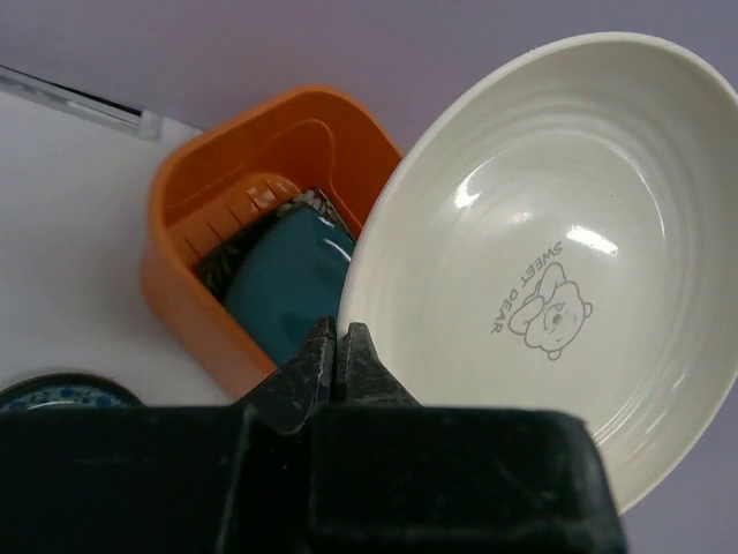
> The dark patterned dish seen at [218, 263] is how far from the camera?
roughly 43.9cm
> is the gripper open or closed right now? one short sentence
It's closed on the rim of the cream dish.
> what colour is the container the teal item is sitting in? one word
orange
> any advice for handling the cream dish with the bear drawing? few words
keep it steady, don't knock it
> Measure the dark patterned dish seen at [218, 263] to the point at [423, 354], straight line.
roughly 31.8cm
